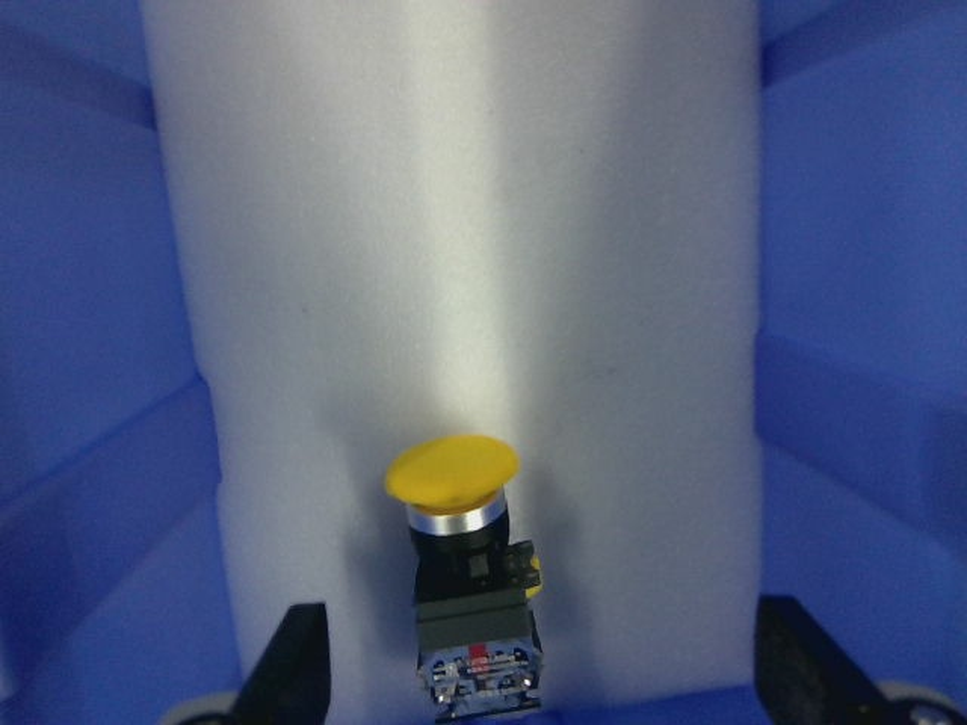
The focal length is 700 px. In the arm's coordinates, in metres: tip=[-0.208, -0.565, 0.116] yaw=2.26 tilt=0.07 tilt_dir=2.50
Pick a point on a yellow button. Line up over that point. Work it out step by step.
Yellow button: pixel (451, 475)
Spot straight below the gripper: (517, 546)
Gap right in the image ≈ -0.019 m
Gap up in the image ≈ 0.022 m
Image right, in the arm's axes = (cos(yaw), sin(yaw)) = (cos(2.26), sin(2.26)) = (-0.636, 0.772)
Image up, in the arm's axes = (-sin(yaw), cos(yaw)) = (-0.772, -0.636)
Move = gap right · image right + gap up · image up = -0.019 · (-0.636, 0.772) + 0.022 · (-0.772, -0.636) = (-0.005, -0.029) m
New position = tip + move = (-0.208, -0.565) + (-0.005, -0.029) = (-0.213, -0.594) m
Length of the move = √((-0.005)² + (-0.029)²) = 0.029 m
Lined up already (within 0.02 m)? 0.029 ≥ 0.02, so no
